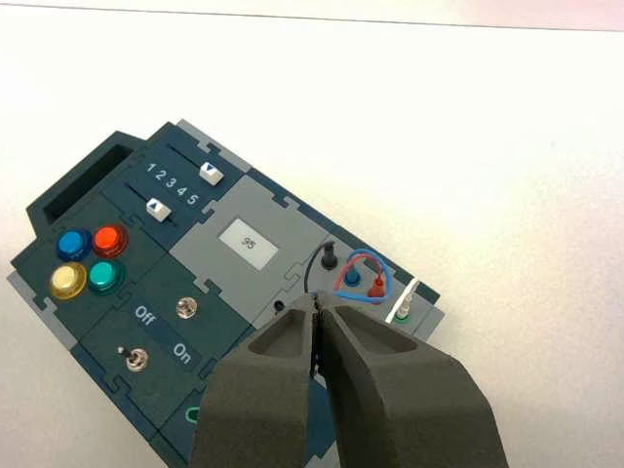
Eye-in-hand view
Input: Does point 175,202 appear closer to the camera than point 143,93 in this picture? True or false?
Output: true
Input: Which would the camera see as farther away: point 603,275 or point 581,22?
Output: point 581,22
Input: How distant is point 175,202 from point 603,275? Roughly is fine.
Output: 41 centimeters
